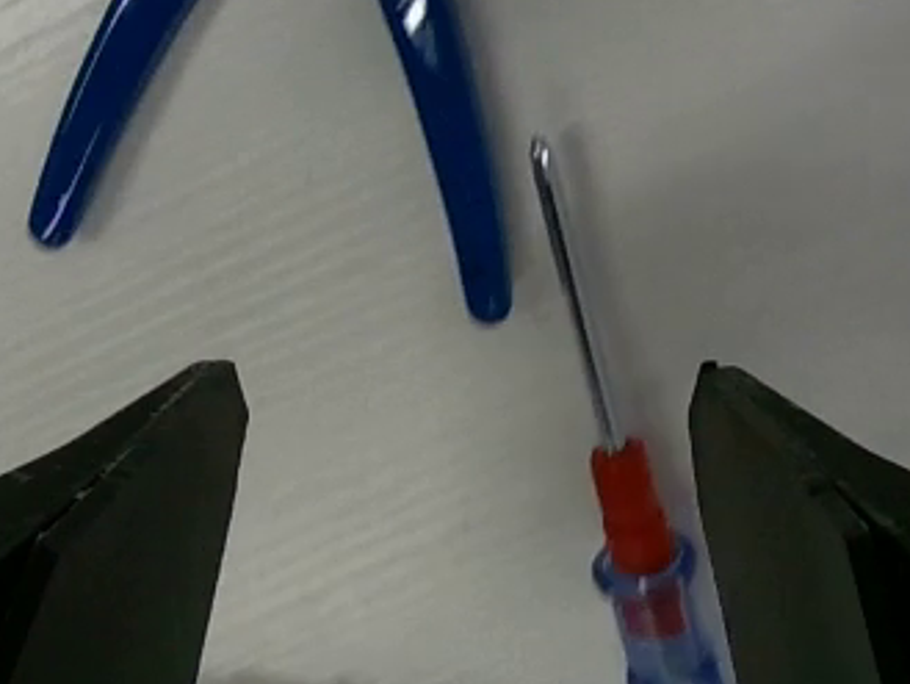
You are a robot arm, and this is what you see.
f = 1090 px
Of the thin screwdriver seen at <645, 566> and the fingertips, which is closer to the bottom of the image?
The thin screwdriver seen at <645, 566> is nearer the bottom of the image than the fingertips.
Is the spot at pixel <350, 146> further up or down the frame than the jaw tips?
In the frame, the spot at pixel <350, 146> appears further up.
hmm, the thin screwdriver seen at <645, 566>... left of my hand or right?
My answer: right.
